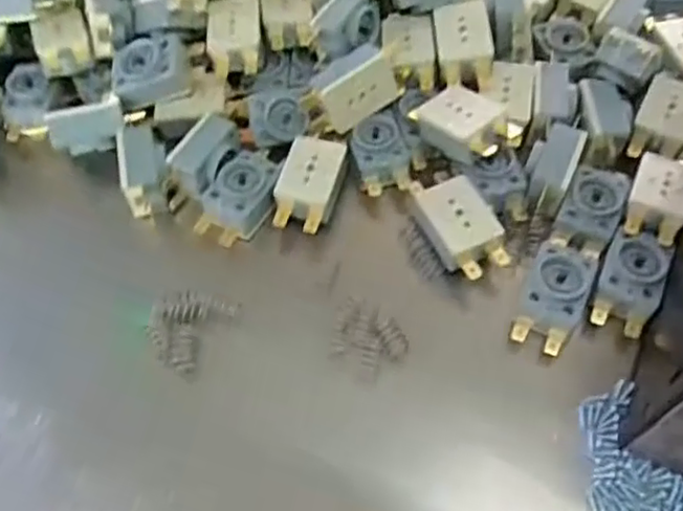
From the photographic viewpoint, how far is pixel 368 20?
35.5 centimetres

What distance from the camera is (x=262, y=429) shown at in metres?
0.44

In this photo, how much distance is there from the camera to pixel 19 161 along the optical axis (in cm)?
38.2

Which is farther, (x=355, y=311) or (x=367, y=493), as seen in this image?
(x=367, y=493)

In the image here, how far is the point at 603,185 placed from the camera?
32.2 cm

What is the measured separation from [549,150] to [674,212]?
62mm

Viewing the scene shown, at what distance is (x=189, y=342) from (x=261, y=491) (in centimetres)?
18.2

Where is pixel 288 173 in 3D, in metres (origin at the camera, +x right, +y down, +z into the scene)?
(-0.025, -0.039, 0.328)

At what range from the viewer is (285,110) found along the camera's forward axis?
34.7cm

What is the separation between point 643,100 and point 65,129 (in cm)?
29.2

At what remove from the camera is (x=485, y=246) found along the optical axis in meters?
0.31

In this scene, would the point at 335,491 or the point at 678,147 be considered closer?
the point at 678,147

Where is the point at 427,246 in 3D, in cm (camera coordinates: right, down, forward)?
(4.1, -0.4, 32.1)

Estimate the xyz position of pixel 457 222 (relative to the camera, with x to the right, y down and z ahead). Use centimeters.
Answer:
(5.3, -1.5, 31.1)

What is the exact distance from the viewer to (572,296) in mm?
294

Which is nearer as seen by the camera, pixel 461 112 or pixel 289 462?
pixel 461 112

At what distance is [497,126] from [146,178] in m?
0.17

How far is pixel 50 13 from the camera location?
37.4cm

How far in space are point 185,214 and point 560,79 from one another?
0.20 metres

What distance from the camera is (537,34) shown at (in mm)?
375

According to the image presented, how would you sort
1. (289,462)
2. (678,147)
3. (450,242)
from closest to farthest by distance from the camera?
(450,242) < (678,147) < (289,462)

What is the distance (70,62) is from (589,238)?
10.90 inches

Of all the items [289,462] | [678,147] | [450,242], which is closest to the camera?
[450,242]
